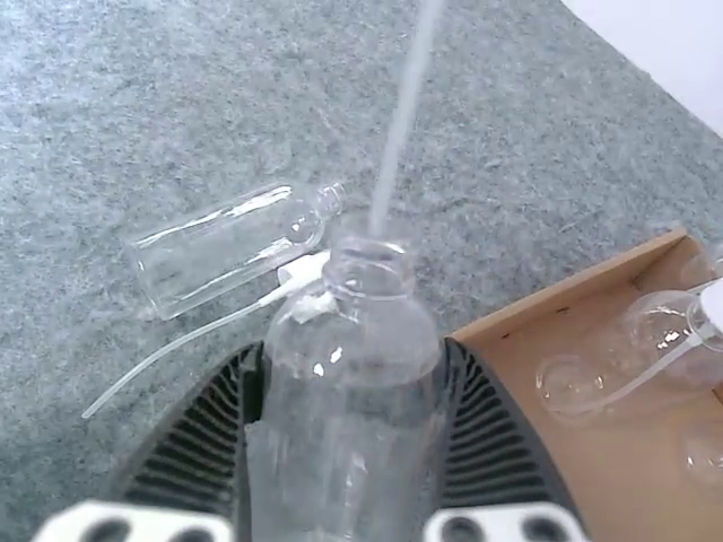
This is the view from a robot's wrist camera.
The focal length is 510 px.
[request] Estimate depth: the open bottle @ x=359, y=311.
[reply] Close to 136 millimeters.
[request] Report the depth difference of point x=686, y=183 with respect to point x=494, y=268.
[reply] That's about 57 millimeters.
[request] What distance is the dip tube @ x=398, y=125 from the camera at?
[reply] Roughly 334 millimeters.
[request] How far away does point x=402, y=142 sit from the point where this was shot?
[reply] I'd say 330 millimeters.
